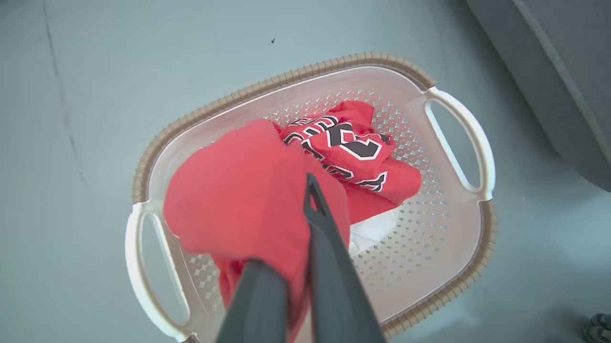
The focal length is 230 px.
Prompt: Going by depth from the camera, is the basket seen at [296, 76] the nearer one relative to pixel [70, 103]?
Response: yes

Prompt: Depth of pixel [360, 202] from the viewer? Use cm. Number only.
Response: 27.2

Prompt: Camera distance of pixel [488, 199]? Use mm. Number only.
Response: 199

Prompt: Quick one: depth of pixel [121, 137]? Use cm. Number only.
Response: 34.7

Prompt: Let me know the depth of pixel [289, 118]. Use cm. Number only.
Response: 27.4

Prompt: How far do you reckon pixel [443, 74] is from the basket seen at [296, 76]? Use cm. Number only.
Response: 29.5

